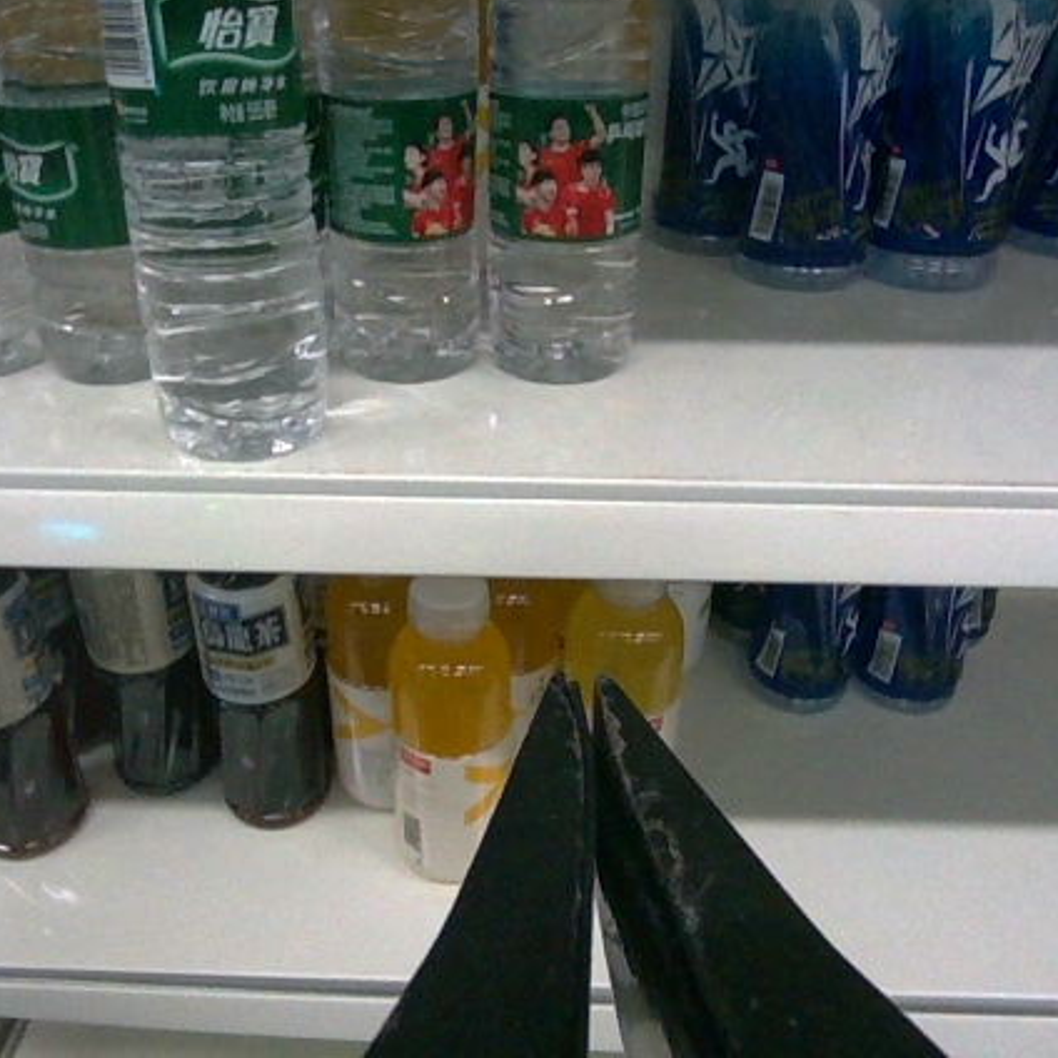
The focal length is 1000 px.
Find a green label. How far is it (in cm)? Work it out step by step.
Position in the image: (567, 153)
Opposite edges: (492, 168), (642, 168)
Apparent size = 642 - 492 = 150 px
Real size ~ 5.8 cm
Distance = focal length * real size / apparent size = 1000 * 5.8 / 150 = 38.7 cm
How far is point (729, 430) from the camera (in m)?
0.391
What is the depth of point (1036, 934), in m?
0.530
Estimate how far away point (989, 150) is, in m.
0.495
